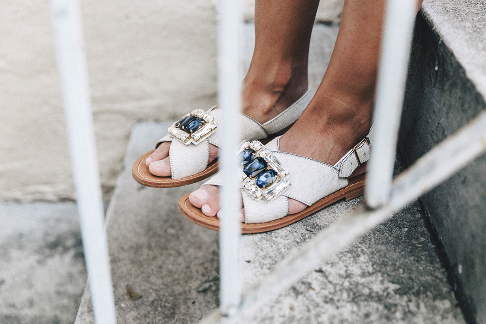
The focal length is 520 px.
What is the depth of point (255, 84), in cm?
71.6
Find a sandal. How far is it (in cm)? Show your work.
Location: (278, 185)
Edges: (180, 210), (368, 158)
Span in the image = sqrt((368 - 180)^2 + (210 - 158)^2) = 195 px
Physical span ≈ 23.0 cm
Depth = focal length * physical span / span in the image = 520 * 23.0 / 195 = 61.3 cm
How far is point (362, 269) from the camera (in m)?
0.544
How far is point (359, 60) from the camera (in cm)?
57.3
